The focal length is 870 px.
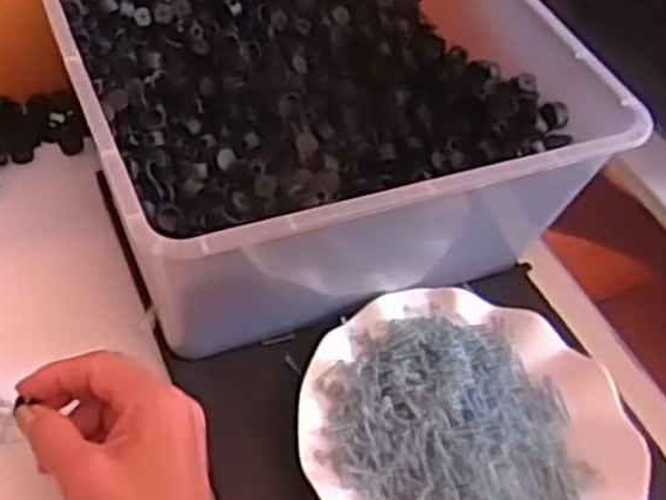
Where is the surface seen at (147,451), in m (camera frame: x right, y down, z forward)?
(-0.087, 0.093, 0.410)

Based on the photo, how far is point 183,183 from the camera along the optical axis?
1.718 ft

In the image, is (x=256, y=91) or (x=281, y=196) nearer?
(x=281, y=196)

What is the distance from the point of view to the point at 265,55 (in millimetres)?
605

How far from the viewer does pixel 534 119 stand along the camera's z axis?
0.55m

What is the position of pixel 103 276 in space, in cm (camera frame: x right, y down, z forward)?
(-14.5, 1.7, 54.6)

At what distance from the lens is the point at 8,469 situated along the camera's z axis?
46.9 cm

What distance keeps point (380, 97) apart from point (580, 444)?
26.0 centimetres

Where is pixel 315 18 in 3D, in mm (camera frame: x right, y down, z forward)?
(-13, -169, 629)

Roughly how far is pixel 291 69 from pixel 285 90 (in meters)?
0.02

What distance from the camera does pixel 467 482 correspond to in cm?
48.0

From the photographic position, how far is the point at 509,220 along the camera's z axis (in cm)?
59.7

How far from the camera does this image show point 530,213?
585mm

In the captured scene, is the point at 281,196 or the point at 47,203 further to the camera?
the point at 47,203

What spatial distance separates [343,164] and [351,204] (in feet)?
0.49

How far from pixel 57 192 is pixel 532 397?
13.12 inches

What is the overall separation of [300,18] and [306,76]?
42 millimetres

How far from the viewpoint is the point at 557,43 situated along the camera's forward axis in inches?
21.73

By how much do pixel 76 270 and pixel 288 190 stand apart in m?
0.14

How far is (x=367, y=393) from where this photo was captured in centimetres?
49.4
